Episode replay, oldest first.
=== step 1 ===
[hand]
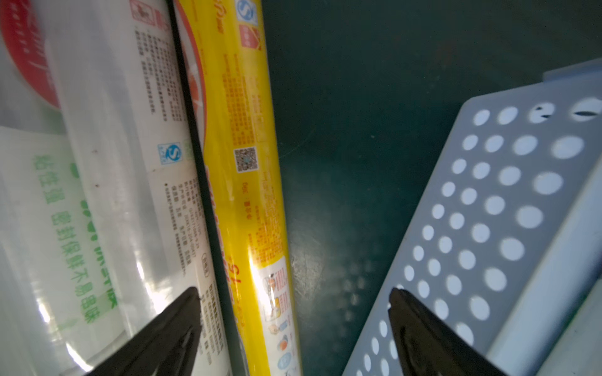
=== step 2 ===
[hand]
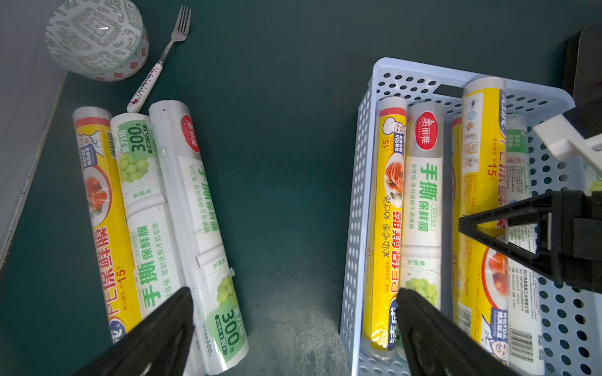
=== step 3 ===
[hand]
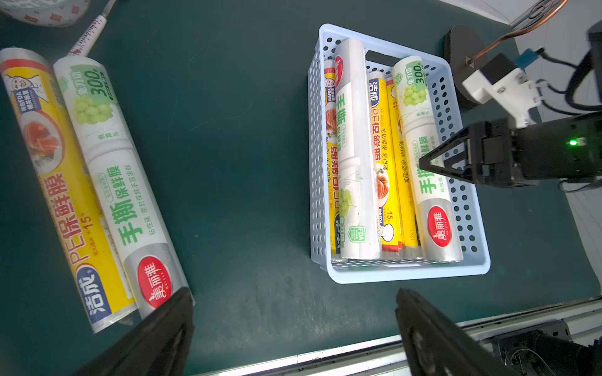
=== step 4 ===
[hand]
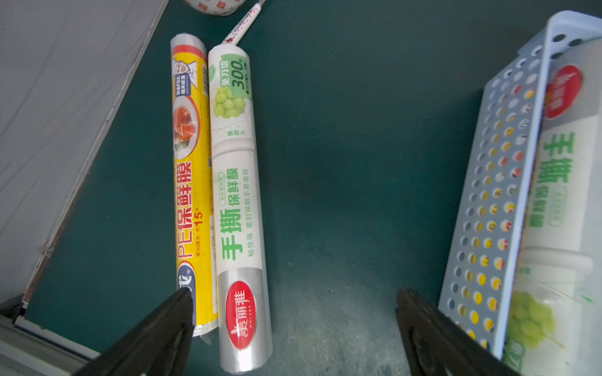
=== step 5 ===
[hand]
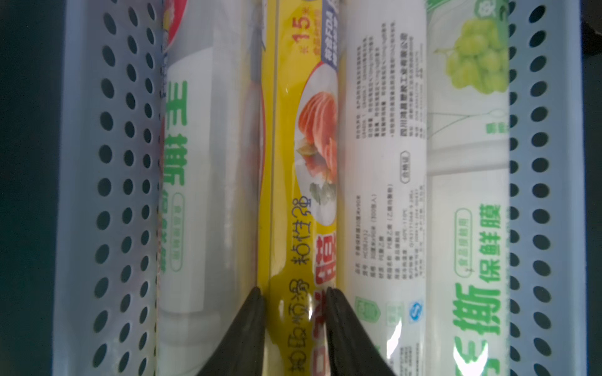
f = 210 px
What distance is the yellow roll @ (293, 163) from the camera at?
The camera is 3.4 inches from the yellow roll @ (293, 163).
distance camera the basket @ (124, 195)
About 4.5 inches.
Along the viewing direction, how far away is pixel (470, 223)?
3.8 inches from the camera.
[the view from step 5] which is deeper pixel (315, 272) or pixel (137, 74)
Probably pixel (137, 74).
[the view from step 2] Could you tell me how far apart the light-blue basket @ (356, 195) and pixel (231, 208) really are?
Approximately 6.6 inches.
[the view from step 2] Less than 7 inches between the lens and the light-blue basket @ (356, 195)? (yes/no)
No.
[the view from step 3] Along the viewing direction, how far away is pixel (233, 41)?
Its depth is about 13.9 inches.
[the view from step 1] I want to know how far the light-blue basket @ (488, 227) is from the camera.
It's about 4.2 inches away.
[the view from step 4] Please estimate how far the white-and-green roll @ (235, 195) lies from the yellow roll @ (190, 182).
Just about 2.1 inches.
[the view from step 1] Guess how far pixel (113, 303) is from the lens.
4.5 inches, roughly.
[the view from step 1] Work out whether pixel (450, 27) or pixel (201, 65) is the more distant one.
Pixel (450, 27) lies farther out.
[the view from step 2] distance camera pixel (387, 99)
11.5 inches, roughly.
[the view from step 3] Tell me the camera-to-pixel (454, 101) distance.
That's 14.1 inches.
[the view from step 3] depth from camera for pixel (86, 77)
Close to 9.3 inches.
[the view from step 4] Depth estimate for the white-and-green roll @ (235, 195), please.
It's 7.8 inches away.
